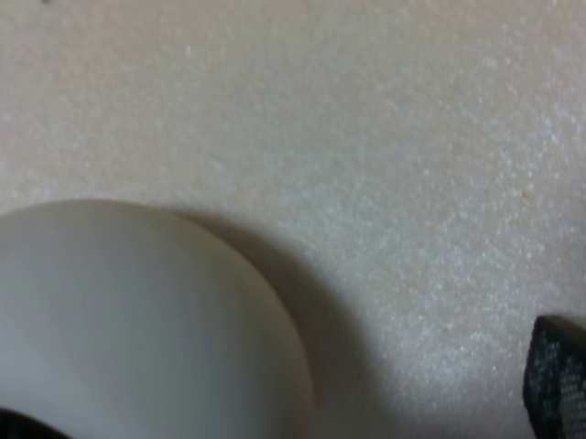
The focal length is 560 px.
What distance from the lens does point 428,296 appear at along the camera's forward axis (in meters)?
0.128

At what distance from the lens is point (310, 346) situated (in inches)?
5.37

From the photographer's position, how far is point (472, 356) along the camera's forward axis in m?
0.131

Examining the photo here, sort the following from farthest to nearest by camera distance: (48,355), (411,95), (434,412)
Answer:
(434,412), (411,95), (48,355)

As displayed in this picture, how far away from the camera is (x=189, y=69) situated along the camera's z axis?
120mm

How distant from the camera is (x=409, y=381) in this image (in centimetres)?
13.6

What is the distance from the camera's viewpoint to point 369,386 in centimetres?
13.8

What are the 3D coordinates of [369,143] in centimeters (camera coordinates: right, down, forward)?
(1.6, -1.6, 11.9)

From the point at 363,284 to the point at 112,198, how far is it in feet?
0.204

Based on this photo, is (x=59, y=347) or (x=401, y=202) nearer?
(x=59, y=347)

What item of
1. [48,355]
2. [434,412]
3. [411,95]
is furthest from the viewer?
[434,412]

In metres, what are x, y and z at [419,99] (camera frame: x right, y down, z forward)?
(0.025, -0.025, 0.115)

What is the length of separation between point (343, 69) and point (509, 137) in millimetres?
37

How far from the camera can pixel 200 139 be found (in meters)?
0.124

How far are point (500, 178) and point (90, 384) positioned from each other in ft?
0.286

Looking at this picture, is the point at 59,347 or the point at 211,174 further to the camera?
the point at 211,174

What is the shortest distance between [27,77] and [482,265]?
109 millimetres

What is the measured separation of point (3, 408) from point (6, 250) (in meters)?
0.024

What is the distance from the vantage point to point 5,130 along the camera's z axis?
130 mm

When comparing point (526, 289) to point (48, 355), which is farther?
point (526, 289)

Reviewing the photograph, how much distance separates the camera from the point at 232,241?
0.131 meters

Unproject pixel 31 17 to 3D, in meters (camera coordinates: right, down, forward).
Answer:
(-0.057, -0.044, 0.121)

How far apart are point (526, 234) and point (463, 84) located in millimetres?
35
